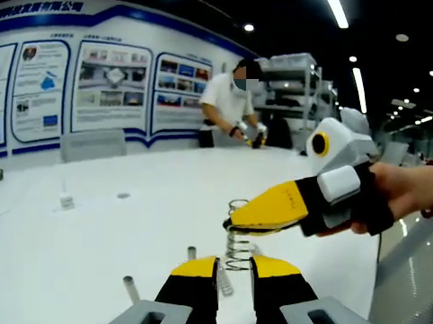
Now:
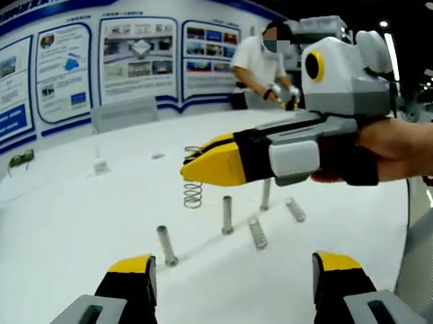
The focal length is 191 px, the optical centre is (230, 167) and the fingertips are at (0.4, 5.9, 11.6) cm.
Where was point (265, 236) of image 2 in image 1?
[230, 284]
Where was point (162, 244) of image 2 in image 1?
[129, 294]
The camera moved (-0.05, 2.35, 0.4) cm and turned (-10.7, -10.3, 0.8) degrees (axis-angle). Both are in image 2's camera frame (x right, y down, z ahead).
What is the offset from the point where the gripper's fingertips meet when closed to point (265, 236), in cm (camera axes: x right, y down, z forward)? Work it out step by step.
Match in image 1: (230, 284)
Lens distortion: too large to triangulate
Estimated depth ~ 24.7 cm
Right of the camera ~ 4.8 cm
Down from the camera ~ 9.6 cm
From the fingertips = (right, down, depth) - fingertips = (4.8, 9.6, 24.7) - (0.4, 5.9, 11.6) = (4.4, 3.7, 13.1) cm
Is that point where the fingertips would close? no
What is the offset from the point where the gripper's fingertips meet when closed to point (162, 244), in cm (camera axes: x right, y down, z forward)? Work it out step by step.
Match in image 1: (129, 294)
Lens distortion: too large to triangulate
Estimated depth ~ 18.5 cm
Right of the camera ~ -7.4 cm
Down from the camera ~ 8.4 cm
From the fingertips = (right, down, depth) - fingertips = (-7.4, 8.4, 18.5) - (0.4, 5.9, 11.6) = (-7.8, 2.5, 6.9) cm
Is that point where the fingertips would close? no
